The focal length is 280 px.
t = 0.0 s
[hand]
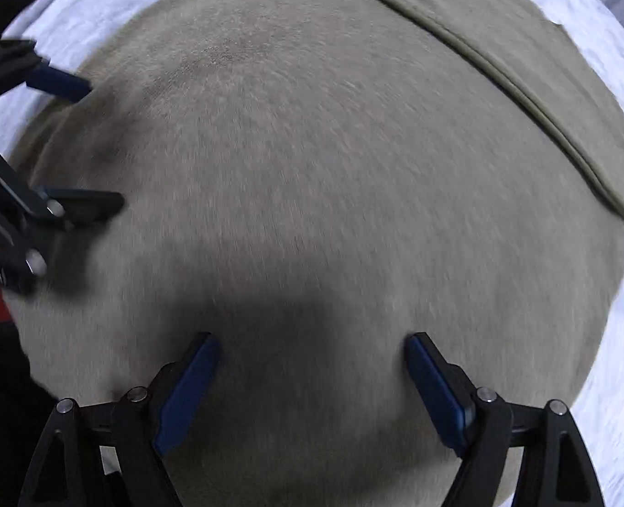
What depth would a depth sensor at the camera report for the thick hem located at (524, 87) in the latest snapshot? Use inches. 5.6 inches
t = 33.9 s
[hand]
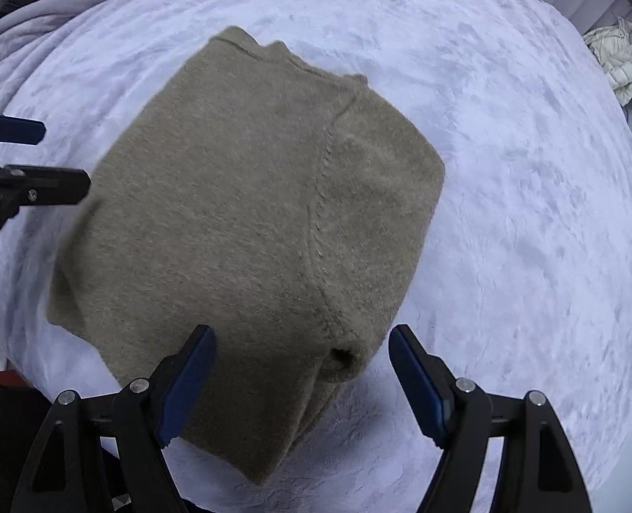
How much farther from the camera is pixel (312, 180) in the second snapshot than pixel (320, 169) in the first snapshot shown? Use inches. 1.3 inches
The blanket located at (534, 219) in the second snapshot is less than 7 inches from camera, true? no
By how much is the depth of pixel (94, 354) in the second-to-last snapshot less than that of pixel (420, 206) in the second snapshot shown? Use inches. 2.1 inches
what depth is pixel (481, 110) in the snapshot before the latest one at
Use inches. 5.3 inches
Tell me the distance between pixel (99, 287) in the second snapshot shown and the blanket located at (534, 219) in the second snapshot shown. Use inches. 14.6 inches
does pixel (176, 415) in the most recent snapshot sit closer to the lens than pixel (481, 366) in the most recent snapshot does yes
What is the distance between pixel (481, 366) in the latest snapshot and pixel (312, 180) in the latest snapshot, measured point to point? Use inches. 7.4 inches
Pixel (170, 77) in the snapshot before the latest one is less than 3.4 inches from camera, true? no
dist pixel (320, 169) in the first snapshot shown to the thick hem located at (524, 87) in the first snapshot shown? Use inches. 7.2 inches
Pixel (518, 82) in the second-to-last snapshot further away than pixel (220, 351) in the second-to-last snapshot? yes
